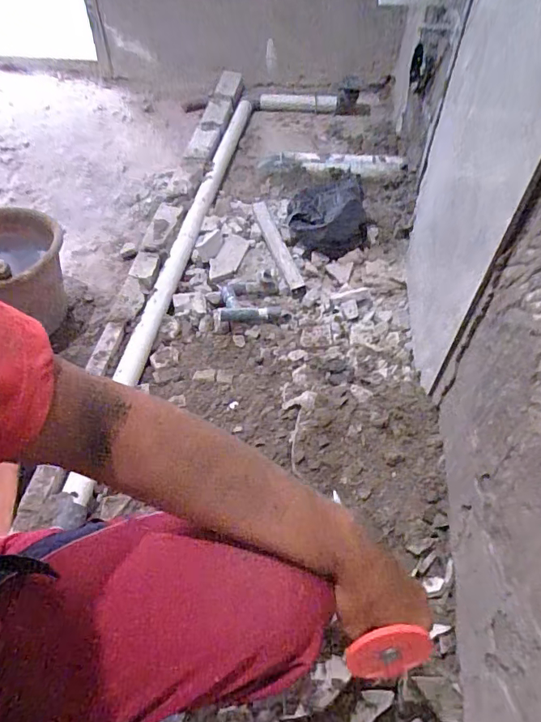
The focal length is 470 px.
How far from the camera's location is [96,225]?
4.711 ft

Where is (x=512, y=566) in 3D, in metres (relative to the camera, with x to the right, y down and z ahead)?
(0.258, 0.219, 0.497)

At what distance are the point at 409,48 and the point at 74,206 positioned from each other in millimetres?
1331

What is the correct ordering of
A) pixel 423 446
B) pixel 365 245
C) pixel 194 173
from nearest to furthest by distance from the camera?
pixel 423 446 → pixel 365 245 → pixel 194 173

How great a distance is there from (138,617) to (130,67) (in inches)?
101.19

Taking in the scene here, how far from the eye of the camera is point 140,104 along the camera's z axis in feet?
6.559

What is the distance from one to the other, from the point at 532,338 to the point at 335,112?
1805 millimetres

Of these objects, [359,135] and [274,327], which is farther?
[359,135]

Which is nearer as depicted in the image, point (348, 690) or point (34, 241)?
point (348, 690)

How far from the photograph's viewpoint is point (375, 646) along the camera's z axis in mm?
406

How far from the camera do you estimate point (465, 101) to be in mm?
1036

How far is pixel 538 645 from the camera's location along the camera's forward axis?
0.430m

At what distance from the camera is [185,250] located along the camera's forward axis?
1.240 metres

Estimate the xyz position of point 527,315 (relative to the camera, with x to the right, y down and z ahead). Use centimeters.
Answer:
(29.5, -5.2, 53.8)

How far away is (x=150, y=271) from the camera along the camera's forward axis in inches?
44.83

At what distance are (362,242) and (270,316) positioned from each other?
0.348 m

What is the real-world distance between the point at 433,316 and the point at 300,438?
458mm

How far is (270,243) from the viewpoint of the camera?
1.276 m

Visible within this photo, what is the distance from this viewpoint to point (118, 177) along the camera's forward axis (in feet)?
5.278

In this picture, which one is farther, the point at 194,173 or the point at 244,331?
the point at 194,173

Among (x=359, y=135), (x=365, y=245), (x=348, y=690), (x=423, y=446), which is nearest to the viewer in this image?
(x=348, y=690)

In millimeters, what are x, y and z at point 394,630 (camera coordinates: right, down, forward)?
(106, 231, 398)

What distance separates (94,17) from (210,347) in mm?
2176
